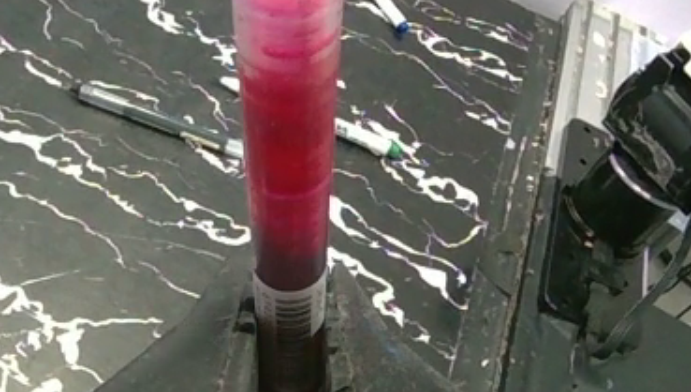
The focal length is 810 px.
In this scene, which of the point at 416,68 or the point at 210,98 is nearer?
the point at 210,98

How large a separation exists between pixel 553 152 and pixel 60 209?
0.37 m

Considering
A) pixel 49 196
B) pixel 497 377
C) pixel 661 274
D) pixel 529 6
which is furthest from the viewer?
pixel 529 6

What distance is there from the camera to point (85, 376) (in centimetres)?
38.4

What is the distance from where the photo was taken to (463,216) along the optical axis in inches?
21.65

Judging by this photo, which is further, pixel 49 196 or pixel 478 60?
pixel 478 60

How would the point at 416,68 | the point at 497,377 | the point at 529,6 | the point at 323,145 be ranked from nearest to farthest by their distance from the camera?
1. the point at 323,145
2. the point at 497,377
3. the point at 416,68
4. the point at 529,6

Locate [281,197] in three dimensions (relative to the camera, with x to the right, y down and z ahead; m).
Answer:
(-0.007, 0.000, 0.090)

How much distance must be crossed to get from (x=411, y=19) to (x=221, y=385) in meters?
0.61

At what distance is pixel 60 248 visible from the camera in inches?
16.59

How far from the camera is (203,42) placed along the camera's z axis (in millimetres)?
562

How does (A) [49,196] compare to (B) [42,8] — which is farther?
(B) [42,8]

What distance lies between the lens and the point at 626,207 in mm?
549

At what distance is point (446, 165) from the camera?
575mm

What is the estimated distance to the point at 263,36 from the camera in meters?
0.07

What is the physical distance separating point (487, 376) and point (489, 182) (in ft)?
0.51

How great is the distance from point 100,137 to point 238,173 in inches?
3.39

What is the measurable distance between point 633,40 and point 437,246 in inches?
14.91

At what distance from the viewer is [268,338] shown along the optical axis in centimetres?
11.3

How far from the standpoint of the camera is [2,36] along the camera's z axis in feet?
1.63

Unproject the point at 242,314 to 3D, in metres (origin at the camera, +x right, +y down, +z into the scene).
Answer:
(-0.014, 0.016, 0.113)

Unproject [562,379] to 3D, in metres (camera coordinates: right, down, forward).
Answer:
(0.129, 0.109, 0.493)

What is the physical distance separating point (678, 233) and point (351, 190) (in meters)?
0.26
